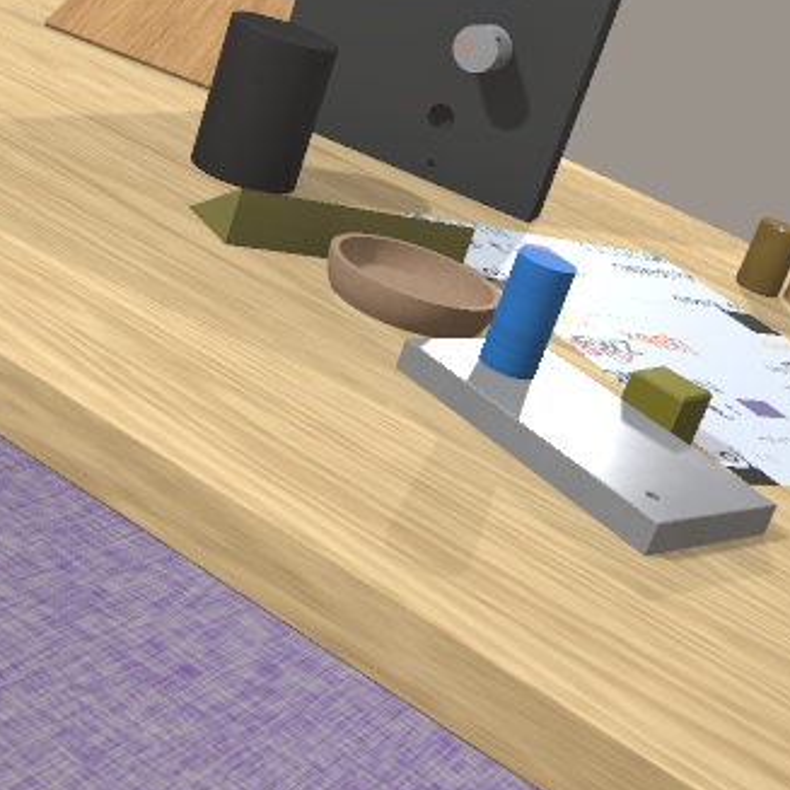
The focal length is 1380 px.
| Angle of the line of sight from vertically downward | 69° |
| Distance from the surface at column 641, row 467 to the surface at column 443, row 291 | 7 inches |
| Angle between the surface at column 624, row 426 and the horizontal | 0° |
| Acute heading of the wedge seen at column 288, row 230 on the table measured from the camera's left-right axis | 30° |
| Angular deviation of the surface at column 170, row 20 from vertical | 60° |
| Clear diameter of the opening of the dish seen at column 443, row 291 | 3 inches |
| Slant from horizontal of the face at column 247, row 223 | 90° |
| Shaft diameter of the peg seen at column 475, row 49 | 1 inch |
